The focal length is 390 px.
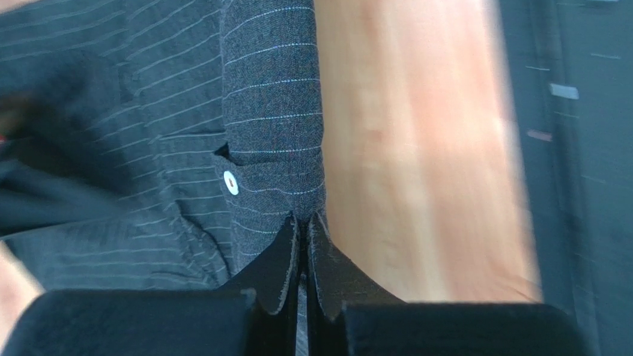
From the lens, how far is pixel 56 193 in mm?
225

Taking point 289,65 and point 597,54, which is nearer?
point 289,65

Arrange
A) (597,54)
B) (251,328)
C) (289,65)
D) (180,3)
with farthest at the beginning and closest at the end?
(180,3), (597,54), (289,65), (251,328)

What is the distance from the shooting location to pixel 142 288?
35.1 cm

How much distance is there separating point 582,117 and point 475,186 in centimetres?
6.3

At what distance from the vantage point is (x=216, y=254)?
11.81 inches

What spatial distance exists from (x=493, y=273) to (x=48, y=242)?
15.48 inches

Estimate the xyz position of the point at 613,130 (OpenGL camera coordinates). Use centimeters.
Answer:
(14.7, 2.4, -19.4)

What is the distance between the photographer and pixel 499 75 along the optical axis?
0.686 feet

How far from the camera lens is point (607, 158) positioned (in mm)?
198

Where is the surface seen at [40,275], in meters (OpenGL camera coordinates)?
(-0.288, -0.102, -0.396)

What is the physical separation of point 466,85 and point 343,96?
71 mm

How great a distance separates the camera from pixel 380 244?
0.259m

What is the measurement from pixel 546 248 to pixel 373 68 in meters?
0.143

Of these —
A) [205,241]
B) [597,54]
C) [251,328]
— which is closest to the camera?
[251,328]

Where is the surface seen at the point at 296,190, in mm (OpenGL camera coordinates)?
(-7, -4, -146)

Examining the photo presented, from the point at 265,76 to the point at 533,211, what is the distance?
0.550ft

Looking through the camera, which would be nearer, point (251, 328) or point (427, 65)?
point (251, 328)

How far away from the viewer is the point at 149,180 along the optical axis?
305 mm

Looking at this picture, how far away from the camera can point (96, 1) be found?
0.292 m

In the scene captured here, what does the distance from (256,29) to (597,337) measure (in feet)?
0.805

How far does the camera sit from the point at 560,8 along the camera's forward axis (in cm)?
19.1

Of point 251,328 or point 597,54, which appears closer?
point 251,328
